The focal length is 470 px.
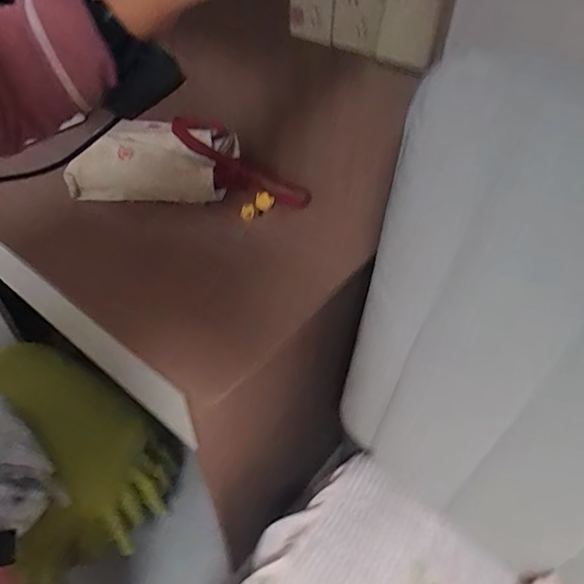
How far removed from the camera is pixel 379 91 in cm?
71.7

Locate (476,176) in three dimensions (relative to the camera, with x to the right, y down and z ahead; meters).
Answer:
(0.202, -0.127, 0.511)

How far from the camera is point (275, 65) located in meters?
0.811

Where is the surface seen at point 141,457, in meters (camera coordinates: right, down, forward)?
(-0.314, 0.344, 0.976)

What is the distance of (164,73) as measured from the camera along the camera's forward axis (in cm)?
39.1

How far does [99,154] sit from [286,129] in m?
0.354

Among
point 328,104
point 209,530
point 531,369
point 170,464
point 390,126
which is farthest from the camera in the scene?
point 209,530

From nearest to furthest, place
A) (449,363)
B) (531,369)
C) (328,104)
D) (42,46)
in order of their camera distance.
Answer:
1. (42,46)
2. (531,369)
3. (449,363)
4. (328,104)

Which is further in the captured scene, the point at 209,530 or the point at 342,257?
the point at 209,530

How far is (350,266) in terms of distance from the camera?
0.757m

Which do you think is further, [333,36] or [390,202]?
[333,36]

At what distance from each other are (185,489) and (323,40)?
1.174m

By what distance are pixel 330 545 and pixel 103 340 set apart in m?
0.494

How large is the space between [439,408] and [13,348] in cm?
108.7

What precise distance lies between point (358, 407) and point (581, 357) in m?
0.353

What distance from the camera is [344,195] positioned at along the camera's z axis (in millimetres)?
851

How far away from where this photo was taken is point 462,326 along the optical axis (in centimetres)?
60.2

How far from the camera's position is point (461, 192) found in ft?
1.725

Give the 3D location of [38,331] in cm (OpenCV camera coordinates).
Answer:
(-62.6, 9.7, 115.4)

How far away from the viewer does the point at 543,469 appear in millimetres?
621

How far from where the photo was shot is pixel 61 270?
0.776 meters

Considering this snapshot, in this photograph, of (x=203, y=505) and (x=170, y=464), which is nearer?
(x=170, y=464)

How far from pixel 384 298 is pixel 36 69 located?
18.81 inches
